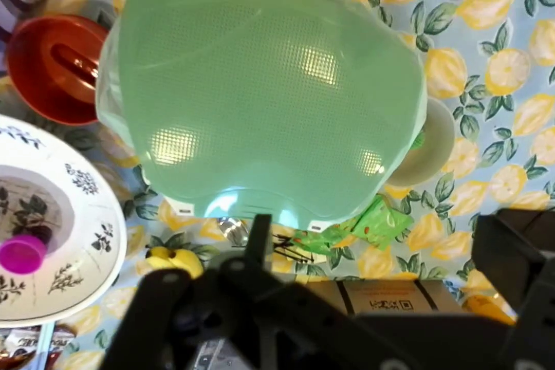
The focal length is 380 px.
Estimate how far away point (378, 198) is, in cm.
66.3
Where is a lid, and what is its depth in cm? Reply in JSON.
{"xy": [273, 85], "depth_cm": 32.3}
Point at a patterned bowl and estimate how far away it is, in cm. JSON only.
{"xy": [42, 193], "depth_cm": 56.4}
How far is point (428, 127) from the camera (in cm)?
60.1
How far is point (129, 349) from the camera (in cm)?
8.2
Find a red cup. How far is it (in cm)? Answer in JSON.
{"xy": [56, 42], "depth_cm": 47.5}
